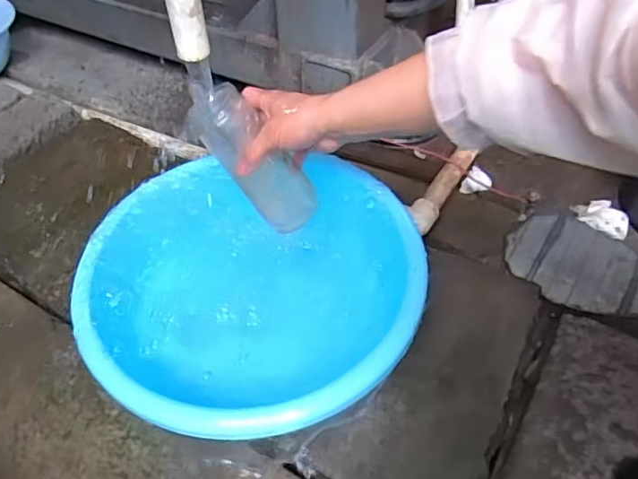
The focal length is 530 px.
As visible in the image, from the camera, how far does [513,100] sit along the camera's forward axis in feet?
1.295

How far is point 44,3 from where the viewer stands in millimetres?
1116

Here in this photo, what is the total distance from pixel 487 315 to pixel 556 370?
9.9cm

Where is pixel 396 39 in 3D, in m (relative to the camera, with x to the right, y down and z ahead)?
(0.131, -0.338, 0.918)

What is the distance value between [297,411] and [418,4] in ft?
2.104

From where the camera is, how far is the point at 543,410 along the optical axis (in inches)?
23.97

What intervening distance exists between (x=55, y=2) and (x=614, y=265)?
1152mm

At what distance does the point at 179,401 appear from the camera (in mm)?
486

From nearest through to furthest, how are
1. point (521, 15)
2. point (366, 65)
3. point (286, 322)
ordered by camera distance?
1. point (521, 15)
2. point (286, 322)
3. point (366, 65)

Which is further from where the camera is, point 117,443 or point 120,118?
point 120,118

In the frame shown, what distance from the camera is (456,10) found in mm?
919

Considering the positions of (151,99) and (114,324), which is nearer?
(114,324)

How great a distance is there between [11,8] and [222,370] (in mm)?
1035

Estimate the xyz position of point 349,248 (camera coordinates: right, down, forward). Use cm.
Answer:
(3.3, 1.0, 59.7)

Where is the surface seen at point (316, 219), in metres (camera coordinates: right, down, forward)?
(-0.003, -0.023, 0.624)

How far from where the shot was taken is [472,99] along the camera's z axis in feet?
1.345

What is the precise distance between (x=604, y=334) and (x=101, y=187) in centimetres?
76.9

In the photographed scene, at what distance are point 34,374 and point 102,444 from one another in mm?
144

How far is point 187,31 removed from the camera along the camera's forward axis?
0.481m

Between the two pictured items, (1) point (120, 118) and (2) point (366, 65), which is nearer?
(2) point (366, 65)

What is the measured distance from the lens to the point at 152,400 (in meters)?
0.486

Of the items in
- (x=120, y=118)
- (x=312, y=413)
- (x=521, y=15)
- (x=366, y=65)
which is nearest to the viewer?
(x=521, y=15)

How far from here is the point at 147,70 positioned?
1.143m
